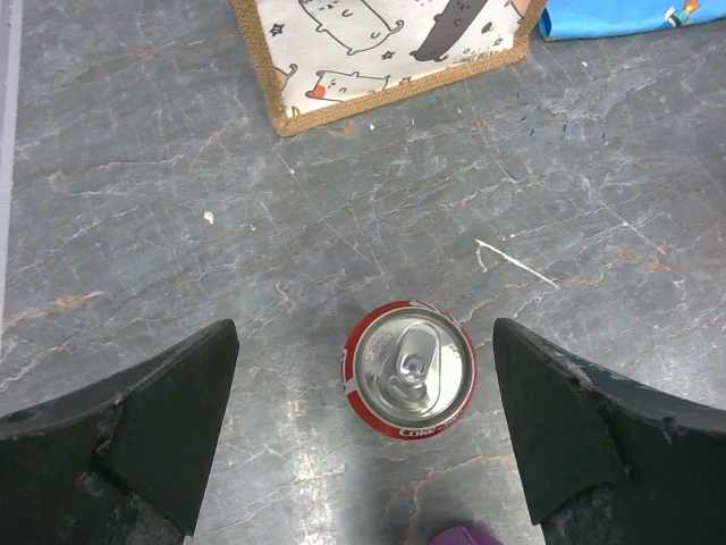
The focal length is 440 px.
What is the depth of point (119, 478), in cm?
7.9
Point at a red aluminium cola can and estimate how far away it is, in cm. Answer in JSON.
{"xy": [410, 357], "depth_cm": 19.7}
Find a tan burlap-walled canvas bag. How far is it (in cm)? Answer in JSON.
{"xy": [331, 59], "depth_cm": 30.1}
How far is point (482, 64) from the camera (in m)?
0.362
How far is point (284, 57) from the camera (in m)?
0.287
